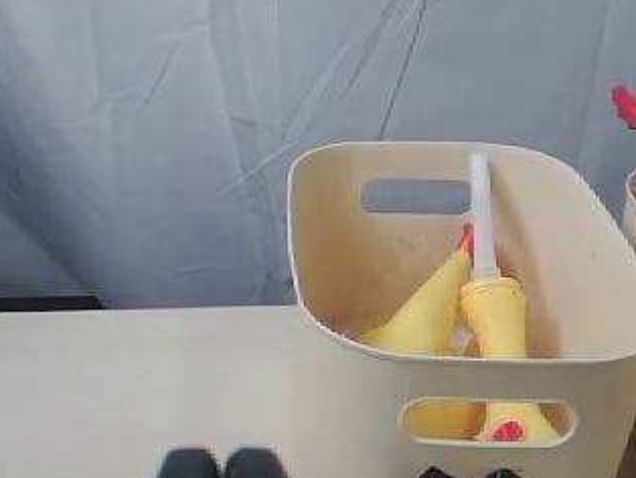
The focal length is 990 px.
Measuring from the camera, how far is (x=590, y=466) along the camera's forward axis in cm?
49.3

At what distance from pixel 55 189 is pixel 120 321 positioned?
22.6 cm

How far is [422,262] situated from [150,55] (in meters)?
0.283

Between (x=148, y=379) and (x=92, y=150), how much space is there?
0.273 meters

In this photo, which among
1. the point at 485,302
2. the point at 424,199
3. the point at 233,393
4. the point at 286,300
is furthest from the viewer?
the point at 286,300

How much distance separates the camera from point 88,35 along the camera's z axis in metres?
0.793

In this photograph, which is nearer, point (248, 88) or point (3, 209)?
point (248, 88)

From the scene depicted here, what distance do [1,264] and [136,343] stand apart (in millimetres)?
381

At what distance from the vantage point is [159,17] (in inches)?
30.79

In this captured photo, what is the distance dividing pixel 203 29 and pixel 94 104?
11.7cm

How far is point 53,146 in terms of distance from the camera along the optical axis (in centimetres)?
85.2

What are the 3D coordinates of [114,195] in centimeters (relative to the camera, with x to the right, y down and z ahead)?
(-18.0, -3.9, 87.1)

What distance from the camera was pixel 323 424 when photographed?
496 millimetres

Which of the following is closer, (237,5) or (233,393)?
(233,393)

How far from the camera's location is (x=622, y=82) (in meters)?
0.831

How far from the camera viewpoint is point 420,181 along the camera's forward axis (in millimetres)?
699

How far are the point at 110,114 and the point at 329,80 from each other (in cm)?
18.5

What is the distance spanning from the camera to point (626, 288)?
53.6 centimetres

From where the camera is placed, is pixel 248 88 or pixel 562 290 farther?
pixel 248 88

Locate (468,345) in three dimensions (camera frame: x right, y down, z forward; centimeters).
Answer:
(9.0, 6.4, 61.3)

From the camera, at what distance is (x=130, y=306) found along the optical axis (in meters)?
0.965

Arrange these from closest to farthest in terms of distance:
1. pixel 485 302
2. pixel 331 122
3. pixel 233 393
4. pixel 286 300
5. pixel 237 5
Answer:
pixel 485 302 < pixel 233 393 < pixel 237 5 < pixel 331 122 < pixel 286 300

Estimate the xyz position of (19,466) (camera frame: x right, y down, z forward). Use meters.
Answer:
(-0.175, 0.134, 0.572)
